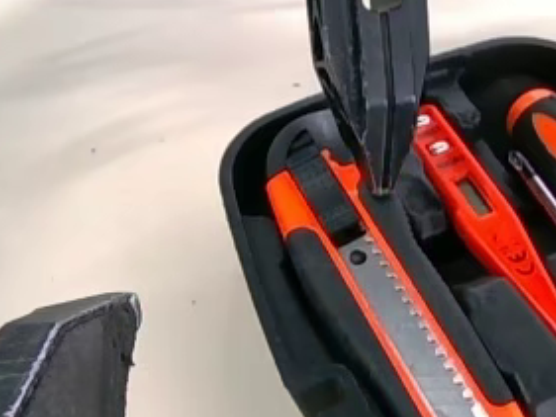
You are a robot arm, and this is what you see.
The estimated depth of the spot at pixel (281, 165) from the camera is 11 in.
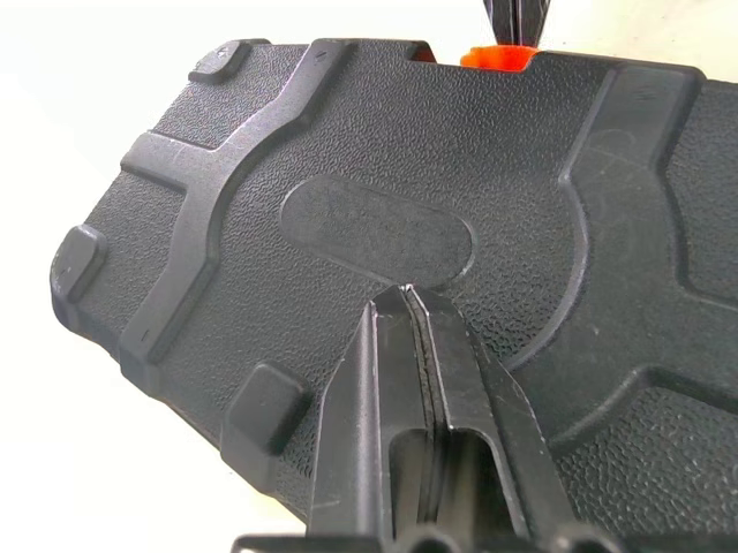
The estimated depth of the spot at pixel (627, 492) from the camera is 3 in.
